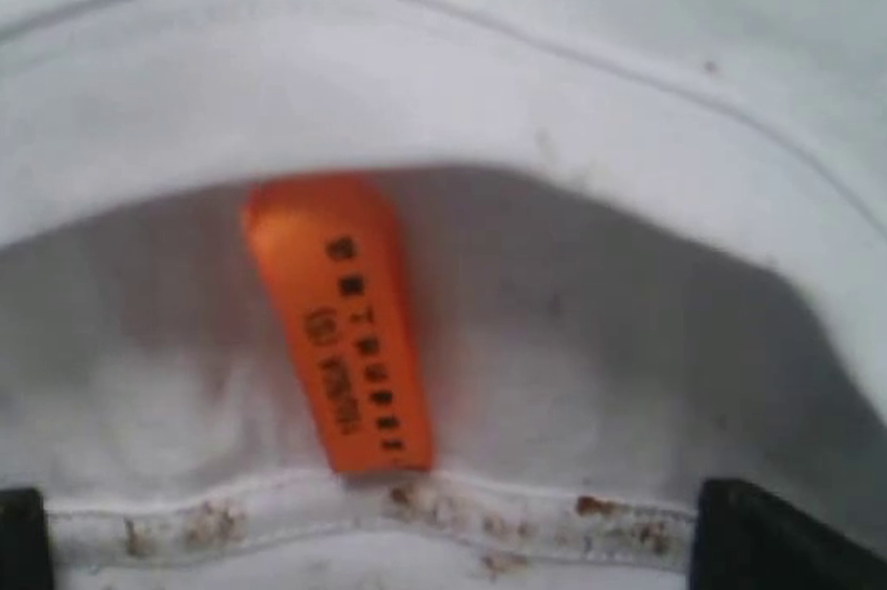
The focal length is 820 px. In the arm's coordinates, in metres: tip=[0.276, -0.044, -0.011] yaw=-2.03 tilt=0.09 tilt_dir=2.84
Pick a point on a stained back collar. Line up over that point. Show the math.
Stained back collar: pixel (382, 532)
Where the gripper would land: (372, 534)
Error right in the image ≈ 0.001 m
Error up in the image ≈ 0.000 m
Image right, in the arm's axes = (cos(yaw), sin(yaw)) = (cos(-2.03), sin(-2.03)) = (-0.443, -0.896)
Image up, in the arm's axes = (-sin(yaw), cos(yaw)) = (0.896, -0.443)
Move = error right × image right + error up × image up = 0.001 × (-0.443, -0.896) + 0.000 × (0.896, -0.443) = (0.000, -0.001) m
Target = tip + move = (0.276, -0.044) + (0.000, -0.001) = (0.276, -0.045) m
Distance to move = √(0.000² + (-0.001)²) = 0.001 m
Lined up to begin with (within 0.02 m)? 0.001 < 0.02, so yes
